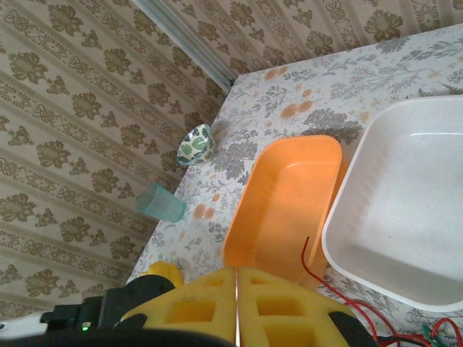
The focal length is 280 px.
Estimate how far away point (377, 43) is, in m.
0.546
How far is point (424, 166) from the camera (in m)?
0.373
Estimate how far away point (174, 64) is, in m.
0.820
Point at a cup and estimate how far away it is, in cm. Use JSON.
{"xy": [156, 202], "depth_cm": 63.3}
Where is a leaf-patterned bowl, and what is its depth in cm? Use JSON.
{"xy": [192, 144], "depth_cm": 77.6}
